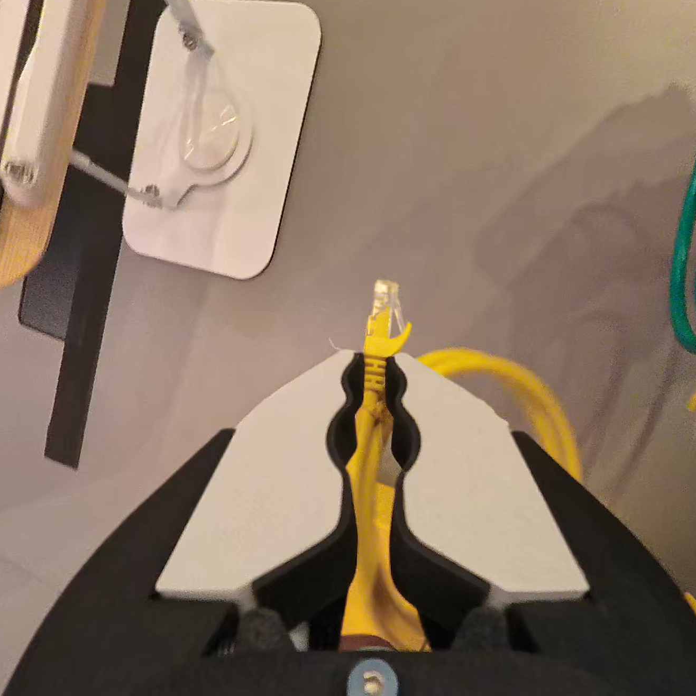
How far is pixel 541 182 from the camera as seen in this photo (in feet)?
1.033

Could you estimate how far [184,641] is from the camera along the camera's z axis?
0.054 meters

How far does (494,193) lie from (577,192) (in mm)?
57

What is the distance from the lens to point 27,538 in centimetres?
49.0

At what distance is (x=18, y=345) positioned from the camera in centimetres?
49.9

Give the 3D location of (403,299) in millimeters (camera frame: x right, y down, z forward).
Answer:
(47, -37, 347)

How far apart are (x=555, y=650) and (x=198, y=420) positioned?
1.317ft

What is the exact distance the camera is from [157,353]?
0.432 m

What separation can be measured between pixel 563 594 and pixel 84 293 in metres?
0.516

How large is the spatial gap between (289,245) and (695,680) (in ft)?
1.228

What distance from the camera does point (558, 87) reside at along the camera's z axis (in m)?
0.314

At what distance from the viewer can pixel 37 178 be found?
0.800 feet

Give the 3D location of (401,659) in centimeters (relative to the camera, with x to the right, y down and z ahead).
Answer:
(0.7, 3.8, 4.7)

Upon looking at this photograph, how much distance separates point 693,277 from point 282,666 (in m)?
0.331

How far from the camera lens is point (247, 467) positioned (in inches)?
3.30

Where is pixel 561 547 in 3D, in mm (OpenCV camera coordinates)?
(35, 32, 63)

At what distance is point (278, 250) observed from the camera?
0.389 m
